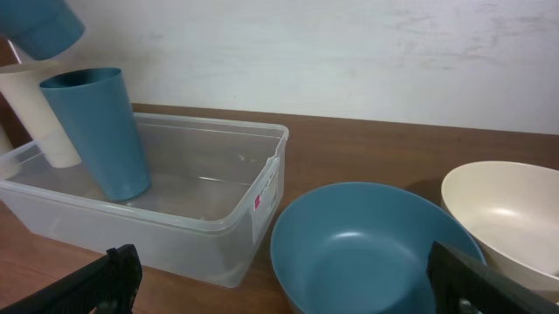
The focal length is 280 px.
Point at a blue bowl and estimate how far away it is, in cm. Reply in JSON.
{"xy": [358, 230], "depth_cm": 31.2}
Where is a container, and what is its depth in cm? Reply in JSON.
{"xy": [195, 222], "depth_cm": 22.6}
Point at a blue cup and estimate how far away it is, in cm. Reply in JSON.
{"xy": [84, 92], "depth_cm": 31.3}
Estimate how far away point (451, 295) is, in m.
0.083
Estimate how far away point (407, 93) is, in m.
0.554
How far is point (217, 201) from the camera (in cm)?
39.2
